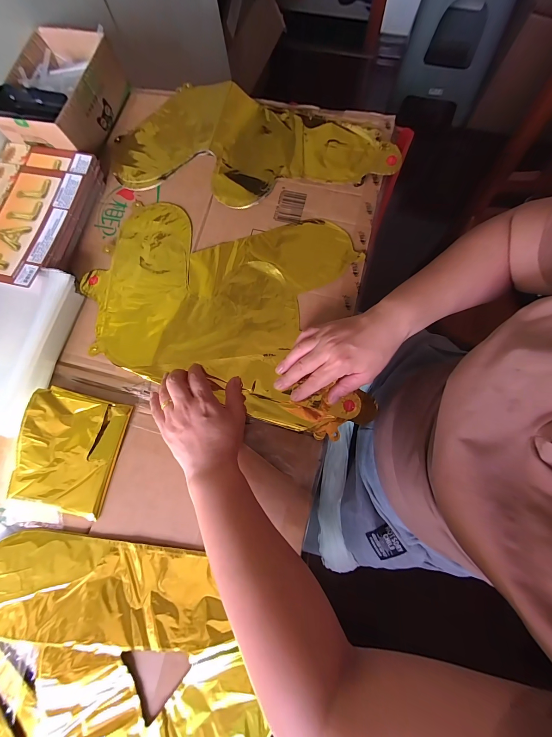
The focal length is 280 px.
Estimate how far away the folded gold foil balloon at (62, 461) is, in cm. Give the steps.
Endpoints: (90, 396), (59, 511)
True size ~ 14.8 cm
Size in the image = sqrt((90 - 59)**2 + (511 - 396)**2) = 119 px
Depth = focal length * true size / size in the image = 280 * 14.8 / 119 = 34.8 cm
